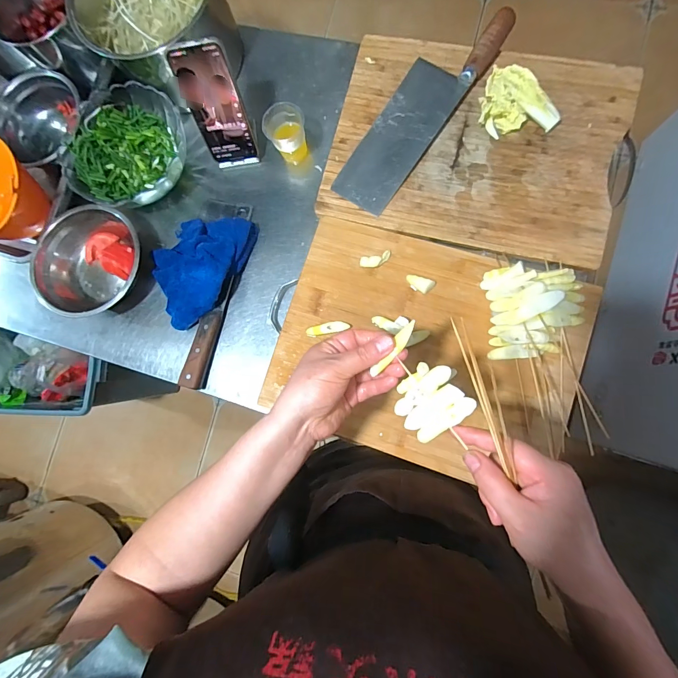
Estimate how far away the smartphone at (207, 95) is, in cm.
50.3
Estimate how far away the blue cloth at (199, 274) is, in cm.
52.8
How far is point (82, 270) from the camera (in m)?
0.512
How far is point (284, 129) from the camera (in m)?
0.513
